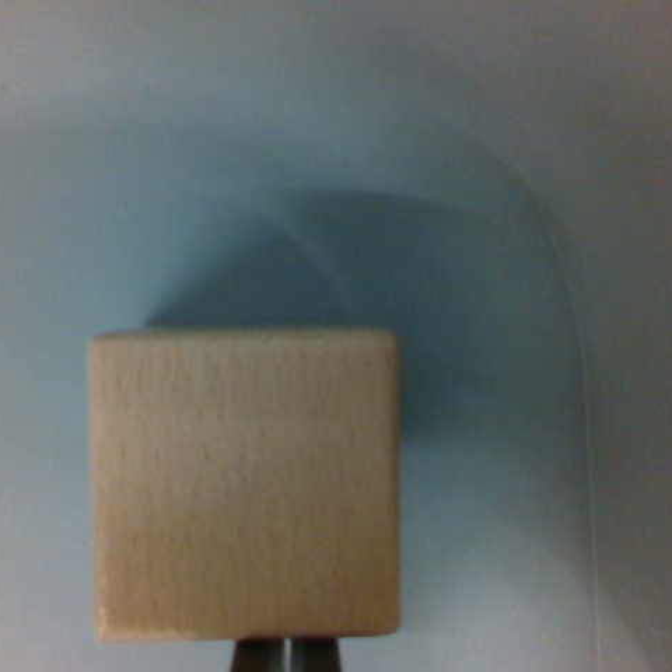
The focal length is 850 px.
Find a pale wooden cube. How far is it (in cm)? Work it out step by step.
Location: (245, 455)
Opposite edges: (243, 332), (248, 637)
Size in the image = sqrt((248 - 243)**2 + (637 - 332)**2) = 305 px
Physical size ~ 4.4 cm
Distance = focal length * physical size / size in the image = 850 * 4.4 / 305 = 12.3 cm
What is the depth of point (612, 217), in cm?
15.8
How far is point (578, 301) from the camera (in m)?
0.16
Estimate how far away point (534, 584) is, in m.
0.16
